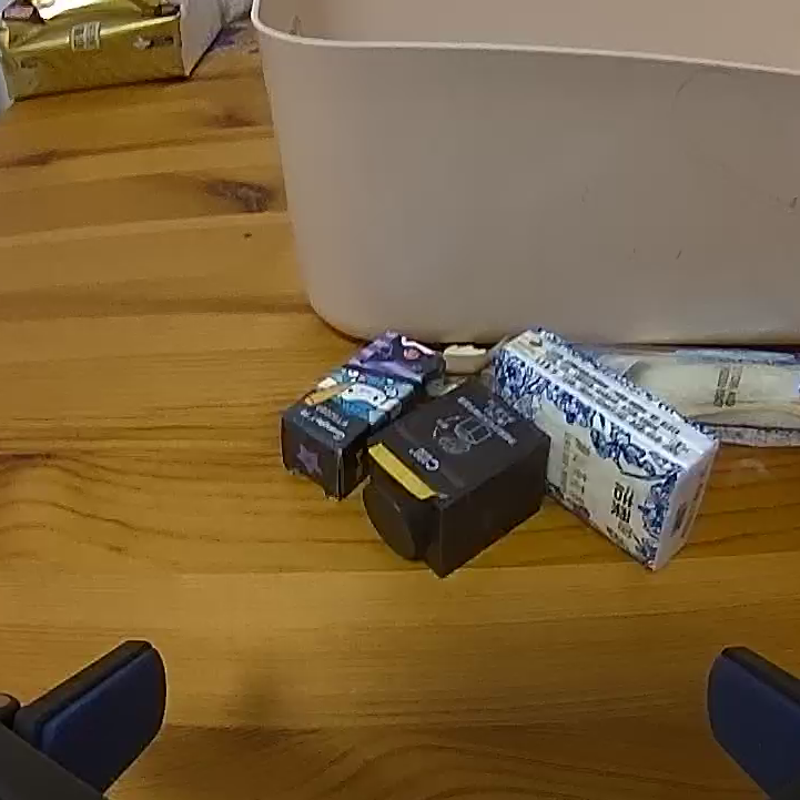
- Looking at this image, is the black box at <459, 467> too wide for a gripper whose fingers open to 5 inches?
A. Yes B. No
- B
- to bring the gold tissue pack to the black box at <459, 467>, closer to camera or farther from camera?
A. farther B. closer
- B
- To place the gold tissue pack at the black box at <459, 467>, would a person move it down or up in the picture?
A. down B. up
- A
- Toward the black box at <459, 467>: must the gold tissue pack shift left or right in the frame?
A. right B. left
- A
